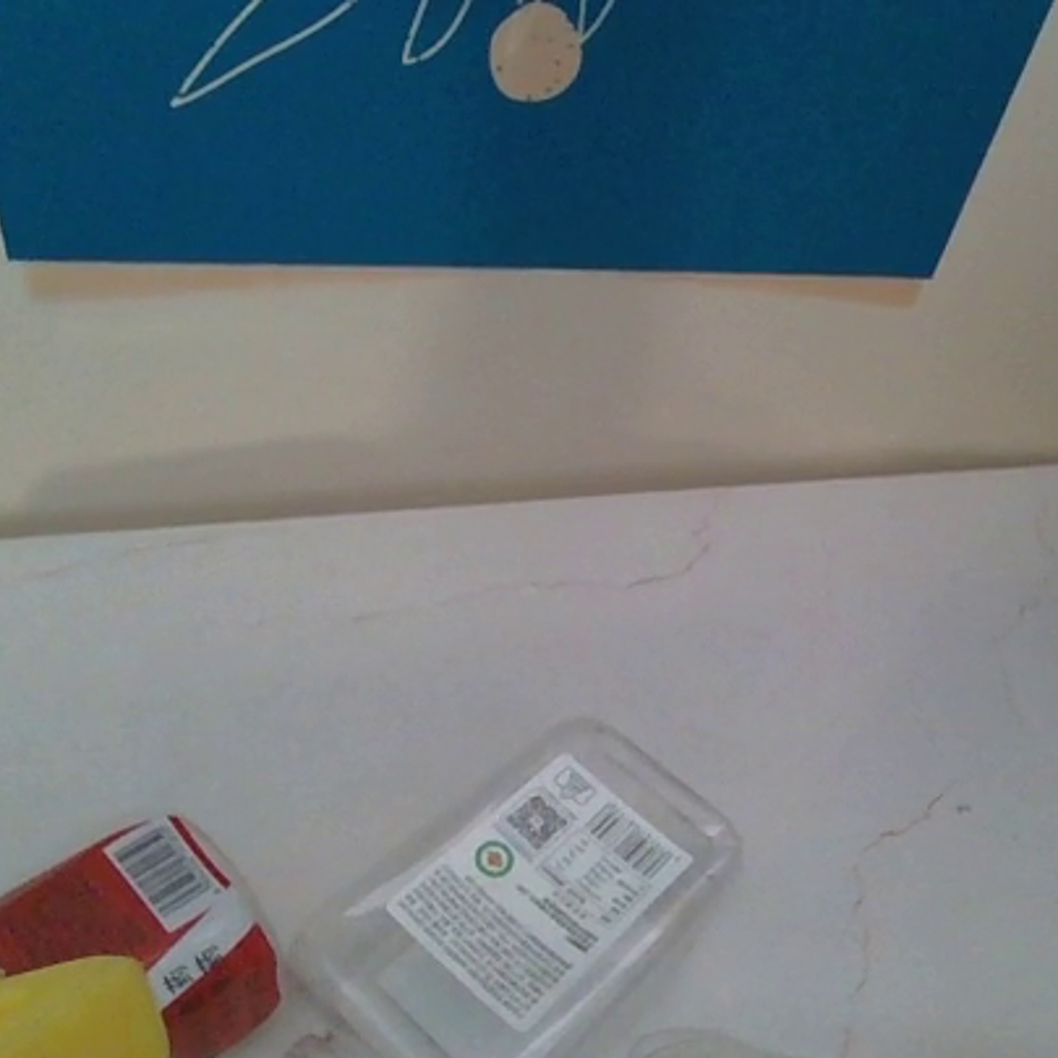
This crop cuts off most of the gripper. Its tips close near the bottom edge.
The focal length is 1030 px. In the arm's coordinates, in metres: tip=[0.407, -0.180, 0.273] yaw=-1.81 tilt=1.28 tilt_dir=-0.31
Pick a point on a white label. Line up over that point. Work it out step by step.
White label: pixel (523, 902)
Going straight down, the gripper lands: below the image
Gap right in the image ≈ -0.001 m
Gap up in the image ≈ 0.134 m
Image right, in the arm's axes = (cos(yaw), sin(yaw)) = (cos(-1.81), sin(-1.81)) = (-0.237, -0.972)
Image up, in the arm's axes = (-sin(yaw), cos(yaw)) = (0.972, -0.237)
Move = gap right · image right + gap up · image up = -0.001 · (-0.237, -0.972) + 0.134 · (0.972, -0.237) = (0.130, -0.031) m
Goal = tip + move = (0.407, -0.180) + (0.130, -0.031) = (0.537, -0.211) m
Length of the move = √(0.130² + (-0.031)²) = 0.134 m
Lined up before moving (within 0.02 m)? 0.134 ≥ 0.02, so no
